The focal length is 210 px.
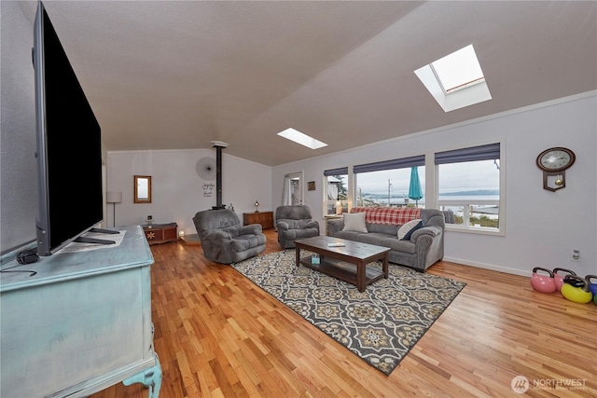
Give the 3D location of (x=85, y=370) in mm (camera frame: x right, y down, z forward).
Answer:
(-808, 651, 802)

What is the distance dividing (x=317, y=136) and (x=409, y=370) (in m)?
3.79

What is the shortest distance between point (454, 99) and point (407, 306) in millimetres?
2836

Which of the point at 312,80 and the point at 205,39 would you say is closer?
the point at 205,39

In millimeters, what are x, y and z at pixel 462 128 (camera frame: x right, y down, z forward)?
(2511, -1087, 3242)

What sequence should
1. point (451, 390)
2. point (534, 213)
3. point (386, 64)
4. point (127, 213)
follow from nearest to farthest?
point (451, 390) < point (386, 64) < point (534, 213) < point (127, 213)

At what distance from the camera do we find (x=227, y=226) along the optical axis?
3.83 meters

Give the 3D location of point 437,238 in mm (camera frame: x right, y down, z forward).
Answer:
(2056, 578, 3117)

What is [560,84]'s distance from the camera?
2.29 meters

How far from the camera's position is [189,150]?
580 centimetres

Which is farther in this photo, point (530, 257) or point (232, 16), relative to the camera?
point (530, 257)

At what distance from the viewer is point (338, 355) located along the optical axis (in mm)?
1470

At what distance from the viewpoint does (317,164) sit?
563 centimetres

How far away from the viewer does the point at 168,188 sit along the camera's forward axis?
5.60m

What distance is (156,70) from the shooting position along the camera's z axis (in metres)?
2.10

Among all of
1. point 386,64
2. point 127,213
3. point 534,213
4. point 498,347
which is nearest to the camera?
point 498,347

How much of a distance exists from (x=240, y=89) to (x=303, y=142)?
8.01 feet

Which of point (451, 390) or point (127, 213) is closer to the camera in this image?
point (451, 390)

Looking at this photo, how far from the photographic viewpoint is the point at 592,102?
232cm

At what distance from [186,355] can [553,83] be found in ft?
14.2

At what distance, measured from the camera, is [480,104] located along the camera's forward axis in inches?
110

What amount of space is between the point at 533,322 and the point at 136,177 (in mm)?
7085

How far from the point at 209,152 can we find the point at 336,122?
397 cm
